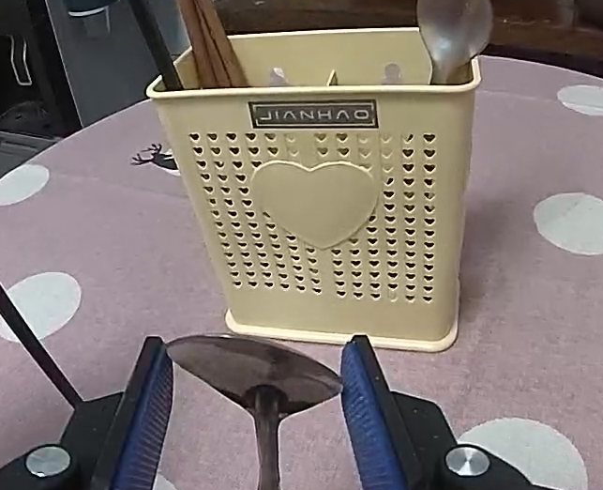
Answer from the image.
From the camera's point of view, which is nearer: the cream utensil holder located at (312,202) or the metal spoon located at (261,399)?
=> metal spoon
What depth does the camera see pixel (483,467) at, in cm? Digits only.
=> 7.7
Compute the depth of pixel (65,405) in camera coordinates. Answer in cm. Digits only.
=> 30.2
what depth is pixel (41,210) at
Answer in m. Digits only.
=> 0.468
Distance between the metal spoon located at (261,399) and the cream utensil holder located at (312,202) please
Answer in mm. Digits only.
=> 137
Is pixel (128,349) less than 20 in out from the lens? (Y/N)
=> Y
